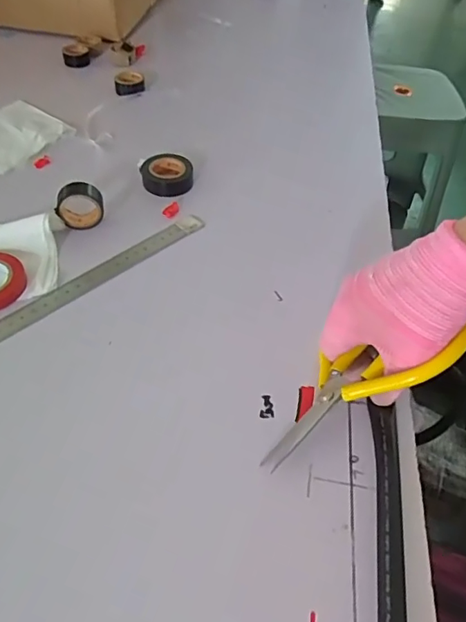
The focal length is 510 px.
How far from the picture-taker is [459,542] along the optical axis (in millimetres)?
842

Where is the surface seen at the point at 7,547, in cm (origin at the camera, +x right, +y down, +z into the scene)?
(-21.1, 22.1, 48.8)

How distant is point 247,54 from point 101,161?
337 mm

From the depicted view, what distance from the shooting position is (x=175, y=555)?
516mm

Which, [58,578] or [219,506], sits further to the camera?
[219,506]

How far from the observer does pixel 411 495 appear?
324 millimetres

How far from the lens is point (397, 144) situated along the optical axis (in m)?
1.135

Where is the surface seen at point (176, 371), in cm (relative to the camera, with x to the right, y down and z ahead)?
(-6.5, 7.0, 59.4)

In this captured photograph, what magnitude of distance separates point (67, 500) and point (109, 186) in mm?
325

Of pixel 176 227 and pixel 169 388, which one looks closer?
pixel 176 227

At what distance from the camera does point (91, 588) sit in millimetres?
482

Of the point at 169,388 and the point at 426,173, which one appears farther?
the point at 426,173

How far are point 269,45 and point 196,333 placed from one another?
48.2cm

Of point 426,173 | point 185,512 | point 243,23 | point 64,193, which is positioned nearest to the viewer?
point 64,193

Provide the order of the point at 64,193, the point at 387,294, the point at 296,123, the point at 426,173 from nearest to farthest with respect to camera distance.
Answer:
the point at 387,294
the point at 64,193
the point at 296,123
the point at 426,173

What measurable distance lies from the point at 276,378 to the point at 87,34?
22.95 inches

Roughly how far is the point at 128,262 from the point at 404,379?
248mm

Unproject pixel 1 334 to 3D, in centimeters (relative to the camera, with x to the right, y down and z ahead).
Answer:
(-17.7, 1.8, 38.9)

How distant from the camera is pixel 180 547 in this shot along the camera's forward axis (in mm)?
522

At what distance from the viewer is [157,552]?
515 millimetres

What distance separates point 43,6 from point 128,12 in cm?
12.2

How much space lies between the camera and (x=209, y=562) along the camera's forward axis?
0.515m

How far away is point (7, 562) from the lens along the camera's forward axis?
1.575 ft
